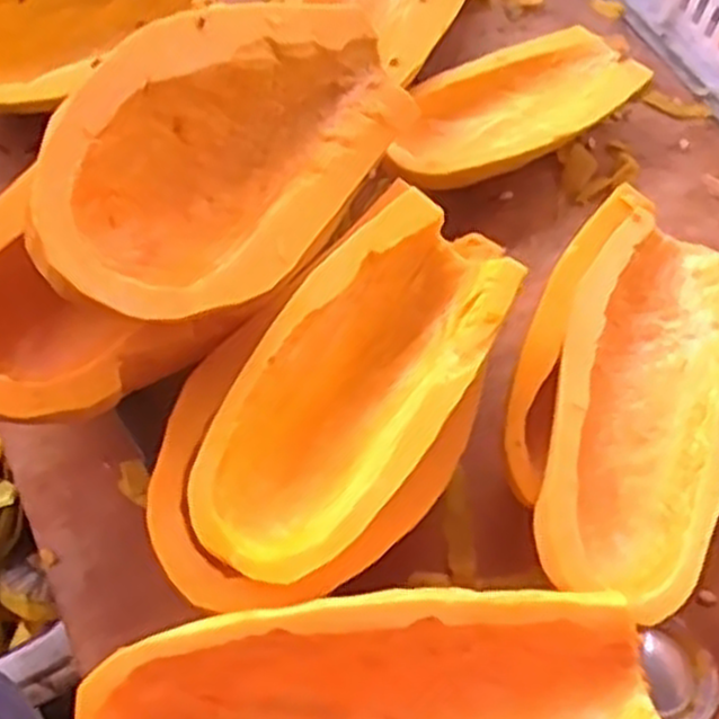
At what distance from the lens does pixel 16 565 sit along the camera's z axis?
1.980ft

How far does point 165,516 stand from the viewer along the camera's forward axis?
16.82 inches

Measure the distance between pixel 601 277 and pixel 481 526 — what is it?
16.1 centimetres

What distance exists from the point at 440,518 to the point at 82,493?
21.2 centimetres

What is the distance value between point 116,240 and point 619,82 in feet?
1.296

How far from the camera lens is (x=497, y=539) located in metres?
0.532

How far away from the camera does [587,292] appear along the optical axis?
505 mm

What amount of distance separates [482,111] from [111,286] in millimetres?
362

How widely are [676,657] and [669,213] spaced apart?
30.0 cm

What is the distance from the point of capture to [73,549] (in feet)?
1.659

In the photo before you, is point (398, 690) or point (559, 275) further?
point (559, 275)

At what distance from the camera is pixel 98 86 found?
1.316ft

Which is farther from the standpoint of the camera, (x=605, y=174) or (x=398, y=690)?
(x=605, y=174)

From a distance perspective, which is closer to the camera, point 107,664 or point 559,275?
point 107,664

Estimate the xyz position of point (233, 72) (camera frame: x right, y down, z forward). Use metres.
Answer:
(-0.068, -0.156, 0.474)

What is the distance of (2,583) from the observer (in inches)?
23.49

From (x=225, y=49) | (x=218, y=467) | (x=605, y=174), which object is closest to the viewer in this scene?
(x=218, y=467)

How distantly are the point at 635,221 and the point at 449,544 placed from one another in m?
0.223

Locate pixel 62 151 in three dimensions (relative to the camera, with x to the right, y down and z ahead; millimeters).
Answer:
(-133, -93, 386)

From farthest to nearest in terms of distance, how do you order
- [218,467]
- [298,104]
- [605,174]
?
[605,174], [298,104], [218,467]

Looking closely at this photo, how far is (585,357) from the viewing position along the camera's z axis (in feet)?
1.590

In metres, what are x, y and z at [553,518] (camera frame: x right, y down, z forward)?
(0.095, 0.078, 0.446)

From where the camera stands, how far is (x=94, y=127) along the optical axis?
40.0 cm
